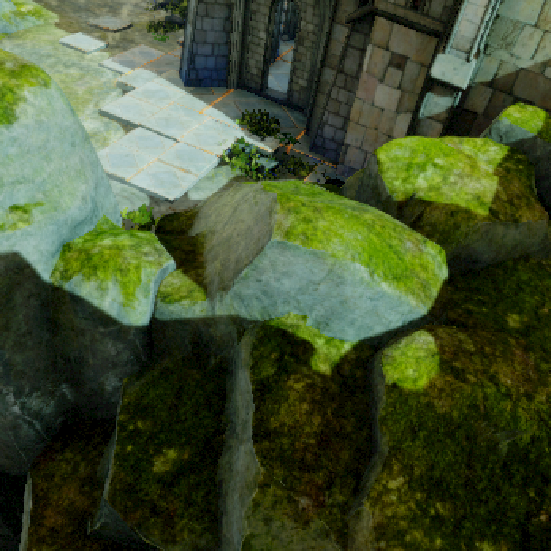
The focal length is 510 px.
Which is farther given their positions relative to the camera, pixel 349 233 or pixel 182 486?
pixel 349 233

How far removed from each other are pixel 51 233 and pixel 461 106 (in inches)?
381

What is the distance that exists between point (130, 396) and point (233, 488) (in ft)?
5.15

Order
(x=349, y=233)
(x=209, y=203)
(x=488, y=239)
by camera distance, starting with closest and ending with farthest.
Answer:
(x=349, y=233), (x=488, y=239), (x=209, y=203)

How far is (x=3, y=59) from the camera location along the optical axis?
518 centimetres

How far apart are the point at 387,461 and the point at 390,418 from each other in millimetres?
360

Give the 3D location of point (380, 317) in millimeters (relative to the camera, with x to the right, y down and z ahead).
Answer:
(1115, 446, 5163)

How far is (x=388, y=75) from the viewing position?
11898mm

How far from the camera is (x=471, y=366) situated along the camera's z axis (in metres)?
4.56

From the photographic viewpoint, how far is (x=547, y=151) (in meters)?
7.48

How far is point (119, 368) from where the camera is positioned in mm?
5717

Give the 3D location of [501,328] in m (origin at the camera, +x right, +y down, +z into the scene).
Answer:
(2.58, 0.61, 5.45)

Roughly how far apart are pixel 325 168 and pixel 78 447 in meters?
10.2

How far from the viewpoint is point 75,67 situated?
1627cm

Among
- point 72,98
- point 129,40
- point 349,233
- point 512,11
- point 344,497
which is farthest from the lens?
point 129,40

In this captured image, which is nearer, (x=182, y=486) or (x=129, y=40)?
(x=182, y=486)

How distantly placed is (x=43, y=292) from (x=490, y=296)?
4921mm

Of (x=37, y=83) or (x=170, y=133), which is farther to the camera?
(x=170, y=133)

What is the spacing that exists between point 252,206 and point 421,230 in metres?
2.14

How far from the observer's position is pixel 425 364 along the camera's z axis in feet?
14.6

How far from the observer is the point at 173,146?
1367 cm

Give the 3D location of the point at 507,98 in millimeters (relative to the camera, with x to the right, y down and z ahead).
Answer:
(5232, -3946, 10998)

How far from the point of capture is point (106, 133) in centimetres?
1395
